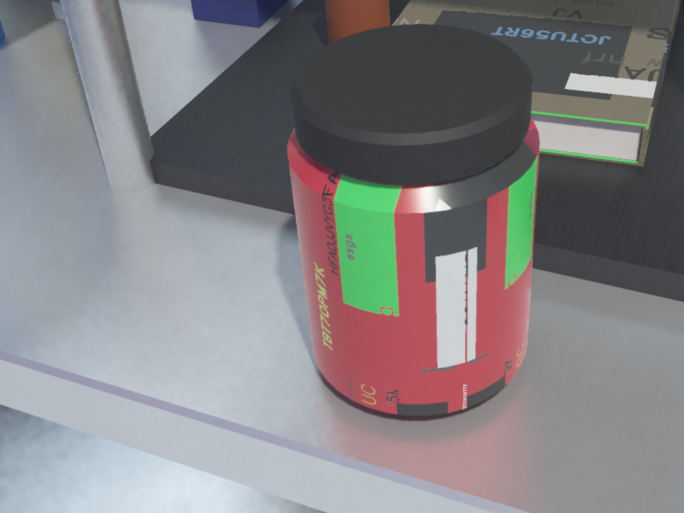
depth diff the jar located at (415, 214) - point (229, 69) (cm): -21.6
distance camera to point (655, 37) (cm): 41.0
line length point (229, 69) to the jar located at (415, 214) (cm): 24.0
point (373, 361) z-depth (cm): 27.5
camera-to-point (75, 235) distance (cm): 37.9
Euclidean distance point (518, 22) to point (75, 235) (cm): 21.4
